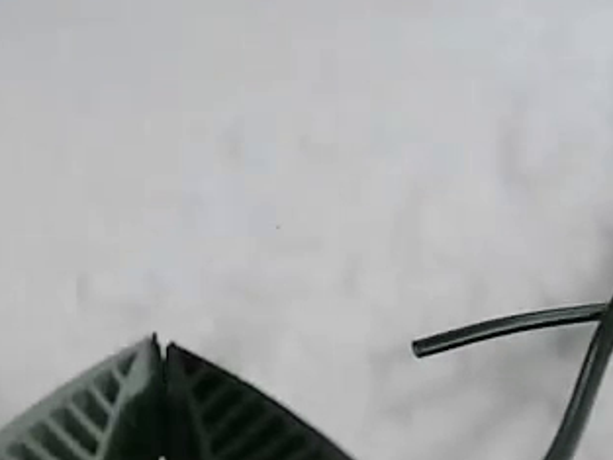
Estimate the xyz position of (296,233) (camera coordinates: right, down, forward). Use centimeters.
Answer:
(-0.2, 0.1, 20.6)

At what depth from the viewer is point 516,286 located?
0.632 ft

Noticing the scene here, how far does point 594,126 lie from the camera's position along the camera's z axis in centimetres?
20.7

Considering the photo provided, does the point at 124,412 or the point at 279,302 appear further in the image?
the point at 279,302

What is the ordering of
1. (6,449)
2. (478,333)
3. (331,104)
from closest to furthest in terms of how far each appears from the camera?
(6,449), (478,333), (331,104)

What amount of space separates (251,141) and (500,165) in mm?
58

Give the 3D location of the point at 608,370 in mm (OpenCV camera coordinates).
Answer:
(58, 27, 183)

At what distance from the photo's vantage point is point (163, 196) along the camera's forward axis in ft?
0.71

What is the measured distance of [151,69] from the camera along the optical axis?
0.771 ft

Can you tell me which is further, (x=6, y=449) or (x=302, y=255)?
(x=302, y=255)

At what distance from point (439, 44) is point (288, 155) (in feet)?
0.15

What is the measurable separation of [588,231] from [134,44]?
12.5 cm

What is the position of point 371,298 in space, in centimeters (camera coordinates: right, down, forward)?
(1.4, 1.5, 19.6)

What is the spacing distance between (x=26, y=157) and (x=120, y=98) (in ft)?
0.10

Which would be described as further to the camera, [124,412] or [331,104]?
[331,104]

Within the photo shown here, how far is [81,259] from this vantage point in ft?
0.69

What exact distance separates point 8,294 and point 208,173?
57 millimetres

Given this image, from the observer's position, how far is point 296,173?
214 mm

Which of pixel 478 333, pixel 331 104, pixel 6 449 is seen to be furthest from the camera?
pixel 331 104

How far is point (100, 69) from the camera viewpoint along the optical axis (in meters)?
0.24

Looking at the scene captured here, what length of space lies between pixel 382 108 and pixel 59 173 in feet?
0.27

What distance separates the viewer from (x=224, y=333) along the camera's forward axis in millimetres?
197

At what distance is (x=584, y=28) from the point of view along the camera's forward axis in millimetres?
218
